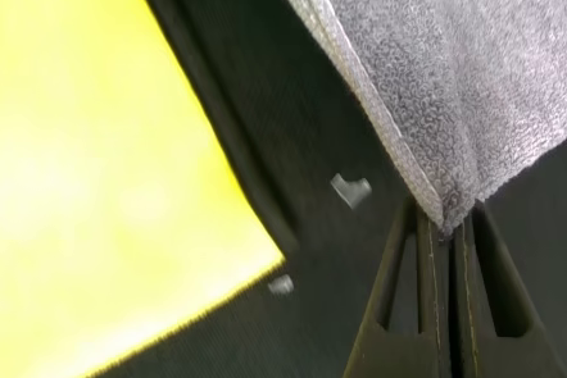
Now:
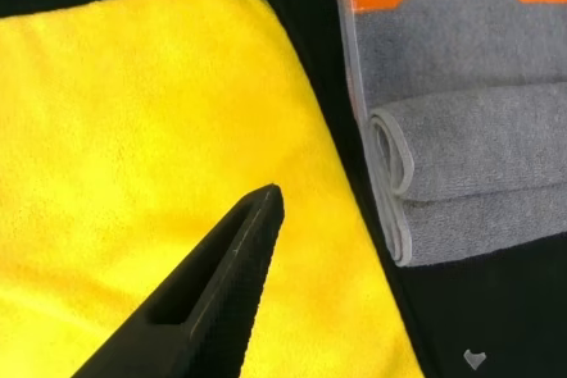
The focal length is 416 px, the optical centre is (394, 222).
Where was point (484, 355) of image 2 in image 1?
[366, 185]
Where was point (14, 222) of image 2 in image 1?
out of view
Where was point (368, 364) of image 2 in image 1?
[146, 197]
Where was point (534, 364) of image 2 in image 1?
hidden
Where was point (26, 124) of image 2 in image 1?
out of view
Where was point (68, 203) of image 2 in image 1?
out of view
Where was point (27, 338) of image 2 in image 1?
out of view
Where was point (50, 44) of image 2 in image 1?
out of view
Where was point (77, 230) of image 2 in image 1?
out of view
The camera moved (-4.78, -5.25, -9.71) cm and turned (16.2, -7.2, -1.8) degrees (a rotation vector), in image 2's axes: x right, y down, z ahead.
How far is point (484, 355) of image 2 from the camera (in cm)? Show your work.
Match in image 1: (366, 185)
Lens distortion: small
With the camera's turn undone = (366, 185) rotated by (-16.2, 7.2, 1.8) degrees = (418, 304)
Parallax in x = 418 - 484 = -66 px
Pixels from centre = 418 - 394 = 24 px
Depth = (focal length * move right - pixels from centre * move ahead) / parallax = (416 * (-4.78) - 24 * (-9.71)) / (-66) = (-1988.48 - (-233.04)) / (-66) = -1755.44 / (-66) = 26.6 cm
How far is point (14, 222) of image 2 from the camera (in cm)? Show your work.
Match in image 1: out of view, so can't triangulate
Depth by eye ≈ 18.7 cm
